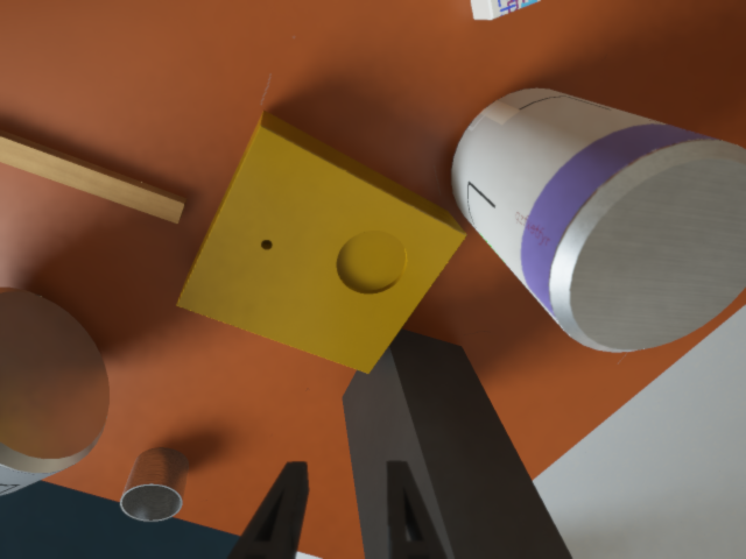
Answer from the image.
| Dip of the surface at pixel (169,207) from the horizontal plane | 0 degrees |
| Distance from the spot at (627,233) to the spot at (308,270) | 13 cm |
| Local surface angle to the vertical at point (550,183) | 0 degrees |
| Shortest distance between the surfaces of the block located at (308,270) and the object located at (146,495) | 12 cm |
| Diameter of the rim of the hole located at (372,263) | 3 cm |
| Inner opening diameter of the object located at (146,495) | 3 cm |
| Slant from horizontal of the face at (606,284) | 0 degrees |
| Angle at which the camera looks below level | 59 degrees |
